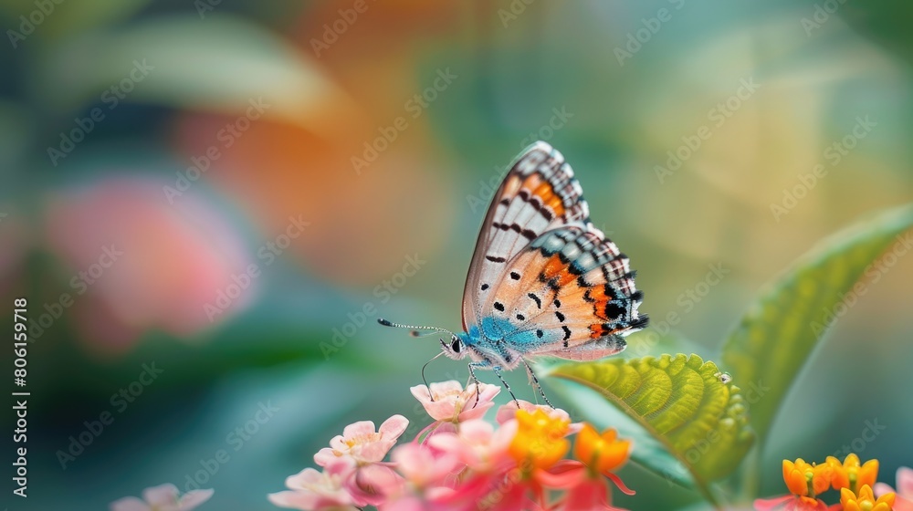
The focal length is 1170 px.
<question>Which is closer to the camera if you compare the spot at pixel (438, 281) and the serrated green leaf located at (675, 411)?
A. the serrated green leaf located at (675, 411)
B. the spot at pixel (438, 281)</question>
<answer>A</answer>
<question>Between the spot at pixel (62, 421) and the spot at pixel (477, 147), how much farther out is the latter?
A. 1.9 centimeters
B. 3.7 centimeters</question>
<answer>B</answer>
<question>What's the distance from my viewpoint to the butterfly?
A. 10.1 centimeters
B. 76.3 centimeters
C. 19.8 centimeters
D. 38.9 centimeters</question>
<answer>A</answer>
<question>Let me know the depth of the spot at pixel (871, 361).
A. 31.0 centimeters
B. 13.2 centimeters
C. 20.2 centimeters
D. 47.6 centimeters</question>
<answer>B</answer>
